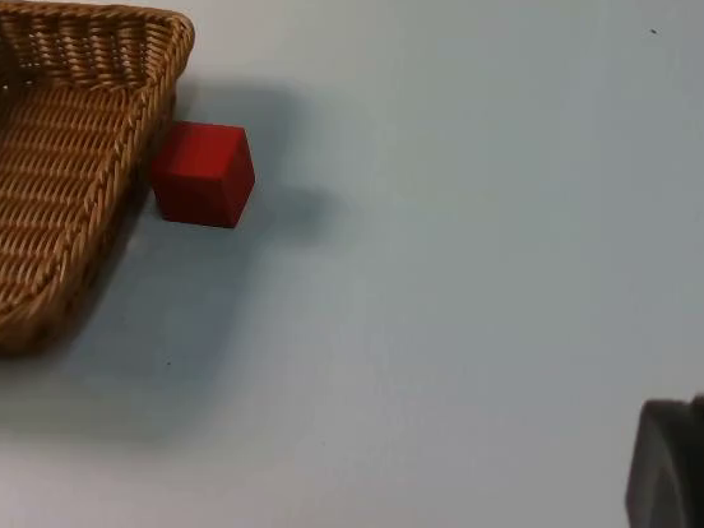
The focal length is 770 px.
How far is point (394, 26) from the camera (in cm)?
67.8
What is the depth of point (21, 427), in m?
0.430
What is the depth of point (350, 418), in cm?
42.6
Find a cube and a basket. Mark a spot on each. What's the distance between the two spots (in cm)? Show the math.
Cube: at (203, 174), depth: about 48.8 cm
Basket: at (64, 146), depth: about 56.8 cm
Gap across the image: about 12.3 cm
Depth gap = 56.8 - 48.8 = 8.0 cm
Straight-line distance = sqrt(gap across the image^2 + depth gap^2) = sqrt(12.3^2 + 8.0^2) = 14.7 cm
